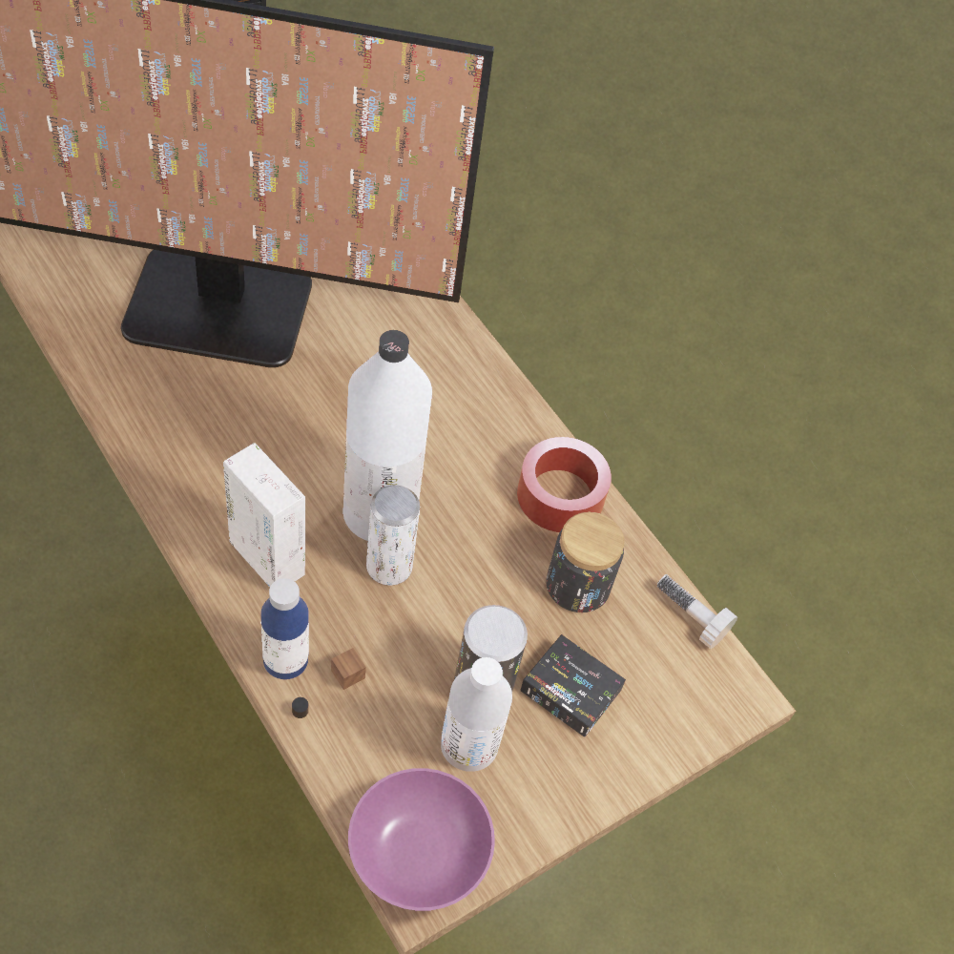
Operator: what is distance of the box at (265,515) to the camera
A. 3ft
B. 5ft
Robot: B. 5ft
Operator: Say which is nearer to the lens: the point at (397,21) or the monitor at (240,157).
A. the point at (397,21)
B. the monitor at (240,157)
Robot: B. the monitor at (240,157)
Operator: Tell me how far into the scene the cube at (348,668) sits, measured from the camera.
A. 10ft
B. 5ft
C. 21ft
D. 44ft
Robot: B. 5ft
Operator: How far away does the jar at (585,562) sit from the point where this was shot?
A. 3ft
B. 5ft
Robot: B. 5ft
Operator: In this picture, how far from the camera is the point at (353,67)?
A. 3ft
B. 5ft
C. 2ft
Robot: B. 5ft
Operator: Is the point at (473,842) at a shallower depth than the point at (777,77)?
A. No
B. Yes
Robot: B. Yes
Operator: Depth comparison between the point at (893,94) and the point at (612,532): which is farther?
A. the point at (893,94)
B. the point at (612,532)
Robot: A. the point at (893,94)
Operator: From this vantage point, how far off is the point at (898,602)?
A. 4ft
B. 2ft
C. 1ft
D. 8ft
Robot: D. 8ft
